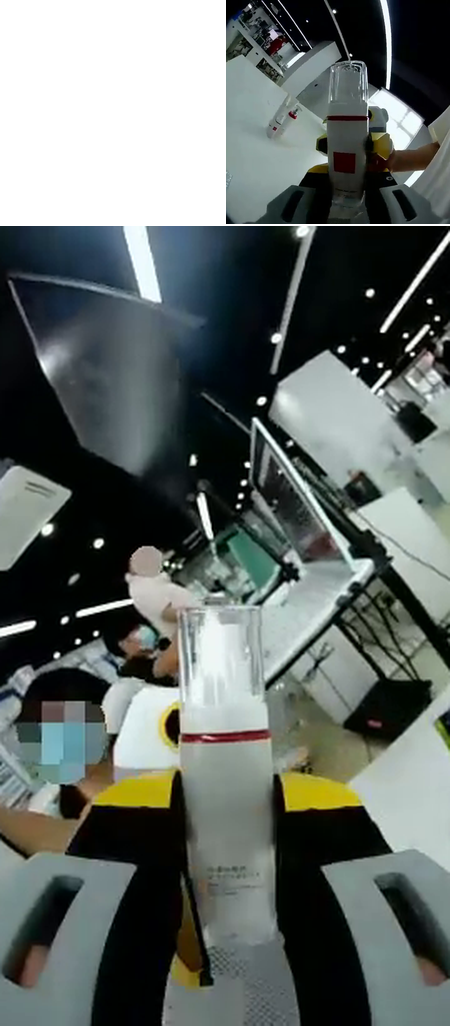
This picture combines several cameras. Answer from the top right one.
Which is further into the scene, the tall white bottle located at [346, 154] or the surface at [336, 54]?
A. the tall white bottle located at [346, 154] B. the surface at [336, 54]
B
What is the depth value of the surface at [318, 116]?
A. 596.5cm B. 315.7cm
B
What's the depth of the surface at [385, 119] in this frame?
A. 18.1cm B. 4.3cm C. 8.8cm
A
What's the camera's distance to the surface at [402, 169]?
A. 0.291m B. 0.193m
B
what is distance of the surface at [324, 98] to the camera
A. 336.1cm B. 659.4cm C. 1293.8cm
A
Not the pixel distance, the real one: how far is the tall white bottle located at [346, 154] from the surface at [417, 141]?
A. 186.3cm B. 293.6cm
B
